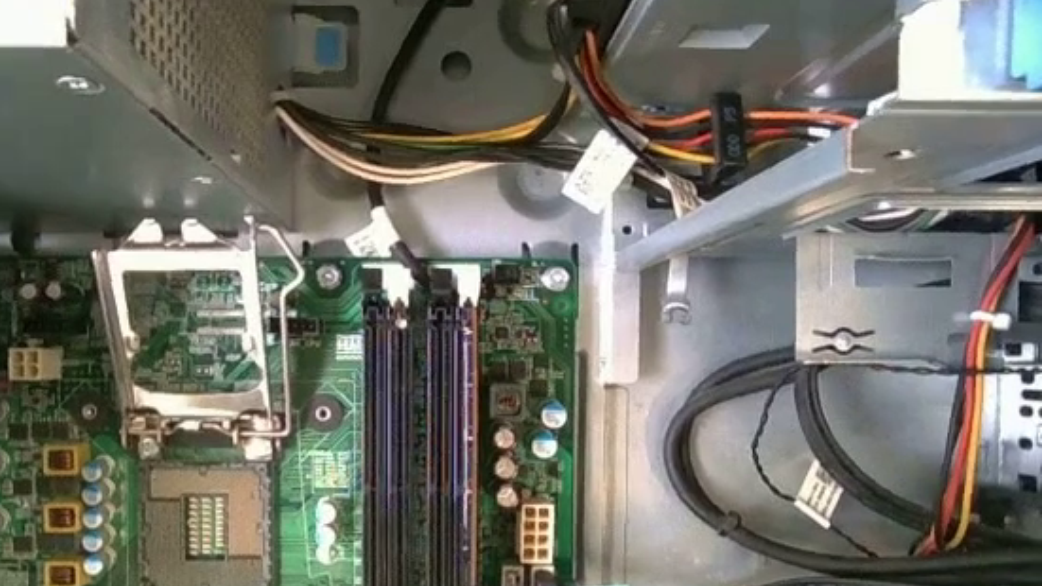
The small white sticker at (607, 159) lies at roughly 21 cm from the camera.
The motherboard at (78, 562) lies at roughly 23 cm from the camera.
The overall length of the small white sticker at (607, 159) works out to 2 cm.
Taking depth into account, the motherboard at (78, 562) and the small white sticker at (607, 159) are 20 cm apart.
